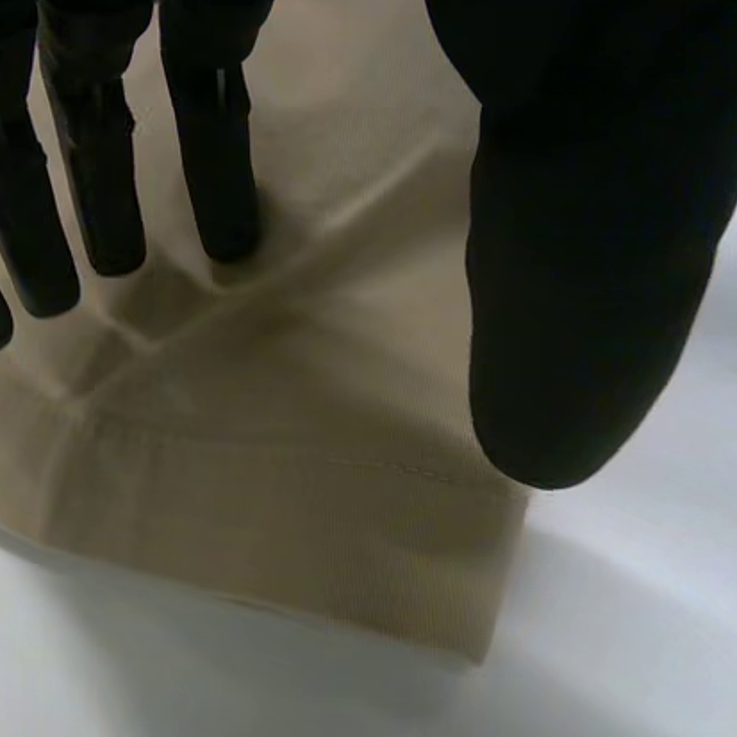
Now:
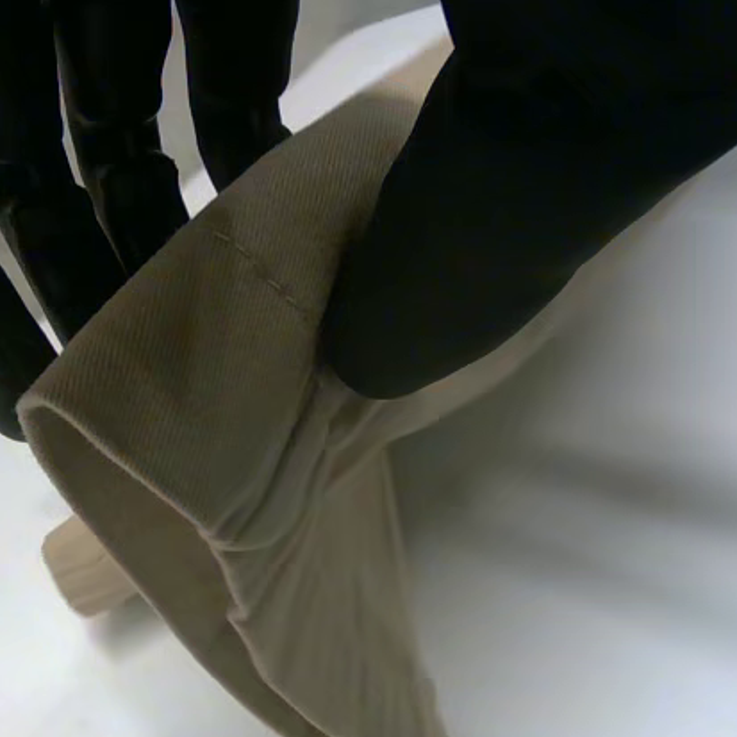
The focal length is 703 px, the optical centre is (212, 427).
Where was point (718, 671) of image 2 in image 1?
[612, 561]
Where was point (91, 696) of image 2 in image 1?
out of view
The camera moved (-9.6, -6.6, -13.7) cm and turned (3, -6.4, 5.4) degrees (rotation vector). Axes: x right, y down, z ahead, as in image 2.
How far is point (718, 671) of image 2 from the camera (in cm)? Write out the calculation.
In image 1: (612, 561)
Lens distortion: small
Corrected for the turn = (612, 561) rotated by (-3, 6.4, -5.4) degrees = (743, 566)
Parallax in y = 566 - 671 = -105 px
Pixels from centre = 566 - 427 = 139 px
Depth = (focal length * move down - pixels from centre * move ahead) / parallax = (703 * (-6.6) - 139 * (-13.7)) / (-105) = (-4639.8 - (-1904.3)) / (-105) = -2735.5 / (-105) = 26.1 cm
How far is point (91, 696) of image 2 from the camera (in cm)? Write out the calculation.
In image 1: out of view, so can't triangulate
Estimated depth: about 40.5 cm
